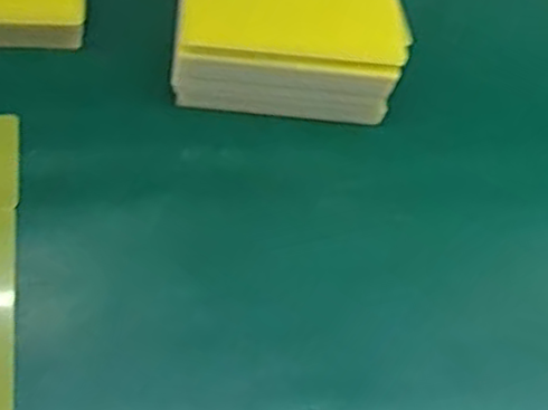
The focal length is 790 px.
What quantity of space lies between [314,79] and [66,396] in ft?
0.790

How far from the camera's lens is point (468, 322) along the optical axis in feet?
1.512

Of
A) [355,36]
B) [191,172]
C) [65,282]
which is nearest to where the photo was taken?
[65,282]

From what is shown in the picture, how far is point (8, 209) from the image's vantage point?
1.431 ft

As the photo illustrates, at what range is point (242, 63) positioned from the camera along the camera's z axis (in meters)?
0.483

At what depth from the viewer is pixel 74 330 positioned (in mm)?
412

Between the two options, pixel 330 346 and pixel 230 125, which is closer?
pixel 330 346

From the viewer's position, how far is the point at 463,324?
0.460 meters

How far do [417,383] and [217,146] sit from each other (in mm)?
184

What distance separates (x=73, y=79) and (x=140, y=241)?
13.3 centimetres

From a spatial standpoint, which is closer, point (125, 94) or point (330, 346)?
point (330, 346)

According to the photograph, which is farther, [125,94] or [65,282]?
[125,94]

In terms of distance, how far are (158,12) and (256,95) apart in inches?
4.44

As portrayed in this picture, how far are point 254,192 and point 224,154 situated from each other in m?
0.034

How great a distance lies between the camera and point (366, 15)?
0.540 metres

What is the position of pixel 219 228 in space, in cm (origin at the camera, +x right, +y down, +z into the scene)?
(-3.3, 1.3, 46.7)

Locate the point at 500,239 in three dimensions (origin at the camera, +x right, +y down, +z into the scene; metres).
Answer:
(0.133, 0.019, 0.494)

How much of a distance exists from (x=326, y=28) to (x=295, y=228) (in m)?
0.146

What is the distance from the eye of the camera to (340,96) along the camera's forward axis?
0.510m

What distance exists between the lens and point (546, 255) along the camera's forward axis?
0.493 meters

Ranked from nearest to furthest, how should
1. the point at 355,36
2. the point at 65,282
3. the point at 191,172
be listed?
the point at 65,282 → the point at 191,172 → the point at 355,36

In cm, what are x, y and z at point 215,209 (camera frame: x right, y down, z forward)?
(-3.6, 0.2, 47.4)

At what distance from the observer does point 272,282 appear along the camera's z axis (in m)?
0.455
